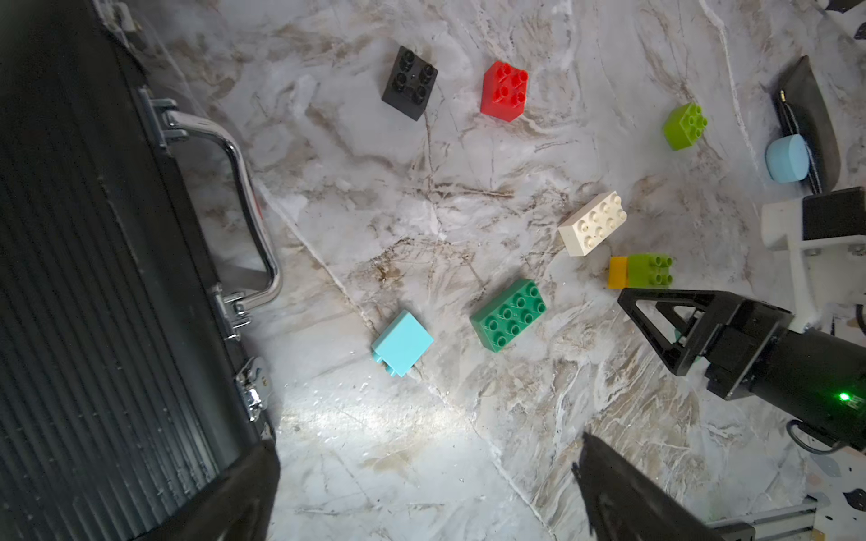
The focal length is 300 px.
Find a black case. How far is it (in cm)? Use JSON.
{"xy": [93, 281], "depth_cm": 13.5}
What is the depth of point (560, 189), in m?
0.302
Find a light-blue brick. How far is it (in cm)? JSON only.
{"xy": [403, 345], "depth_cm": 23.7}
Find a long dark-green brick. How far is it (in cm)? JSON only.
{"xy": [509, 314], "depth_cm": 26.2}
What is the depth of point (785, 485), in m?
0.503
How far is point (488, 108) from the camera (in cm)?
26.1
